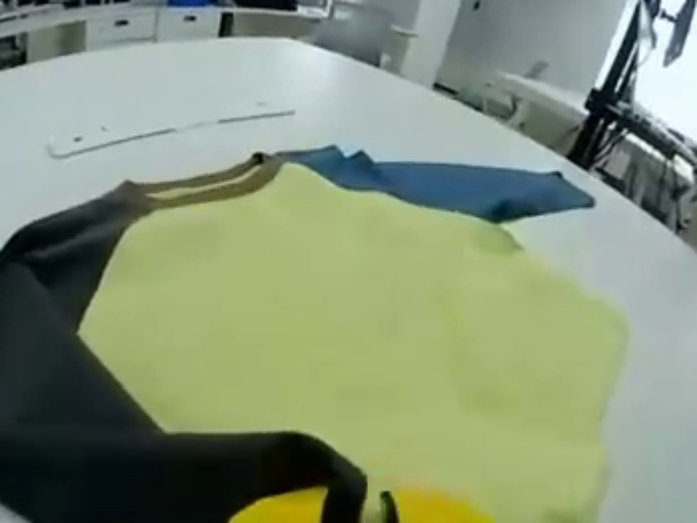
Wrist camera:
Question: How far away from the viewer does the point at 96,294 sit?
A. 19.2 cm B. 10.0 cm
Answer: A

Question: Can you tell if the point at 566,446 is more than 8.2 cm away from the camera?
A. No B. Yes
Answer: B

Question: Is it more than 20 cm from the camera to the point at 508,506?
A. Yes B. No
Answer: B

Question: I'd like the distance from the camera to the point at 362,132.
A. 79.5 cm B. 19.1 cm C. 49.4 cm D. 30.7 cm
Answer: C

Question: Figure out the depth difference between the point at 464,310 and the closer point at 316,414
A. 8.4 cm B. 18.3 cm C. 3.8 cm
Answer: A

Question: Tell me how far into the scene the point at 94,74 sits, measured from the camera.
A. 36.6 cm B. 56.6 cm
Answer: B

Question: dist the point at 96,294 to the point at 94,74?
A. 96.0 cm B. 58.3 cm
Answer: B

